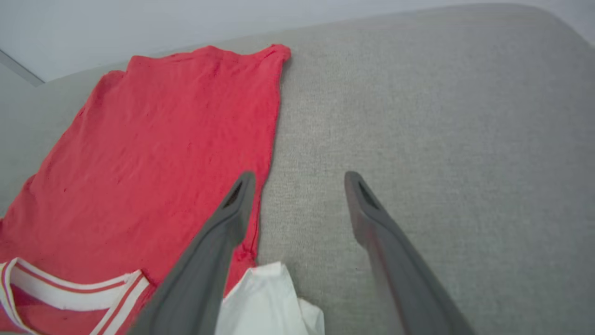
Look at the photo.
Camera-to-point x=72, y=262 range? [cm] Say it as you would aloud. -> twenty-two centimetres
Estimate how far from the lens point x=426, y=55 is. [cm] Say it as you would aloud. -> twenty-seven centimetres
What's the 3D distance point x=526, y=54 to point x=72, y=262? [cm] Say it as you would aloud. -> fifty-four centimetres
I'd like the distance from the camera to point x=228, y=211. [cm] Say it as you would aloud. -> eight centimetres
Based on this photo, what's the distance between point x=228, y=211 and point x=55, y=77? [cm] Say it as you would aloud. -> one hundred five centimetres
how far apart point x=256, y=91 and point x=426, y=55
[cm] Say it as you would aloud. -> twenty-one centimetres
point x=526, y=54 or point x=55, y=77 nearer to camera -> point x=526, y=54
